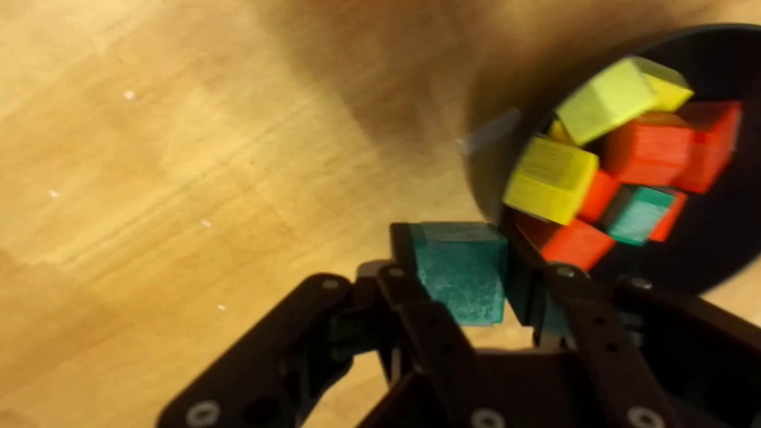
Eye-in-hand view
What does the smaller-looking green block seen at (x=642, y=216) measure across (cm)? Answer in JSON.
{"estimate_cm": 2.9}
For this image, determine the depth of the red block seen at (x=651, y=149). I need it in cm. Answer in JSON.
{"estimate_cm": 22.1}
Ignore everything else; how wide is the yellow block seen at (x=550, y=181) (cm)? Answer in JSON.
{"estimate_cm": 3.8}
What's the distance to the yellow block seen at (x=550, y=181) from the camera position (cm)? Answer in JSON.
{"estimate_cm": 22.3}
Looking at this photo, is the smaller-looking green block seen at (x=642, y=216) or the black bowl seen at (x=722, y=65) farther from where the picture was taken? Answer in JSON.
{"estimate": "smaller-looking green block"}
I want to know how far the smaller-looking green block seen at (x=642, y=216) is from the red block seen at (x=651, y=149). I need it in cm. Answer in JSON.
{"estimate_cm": 4.2}
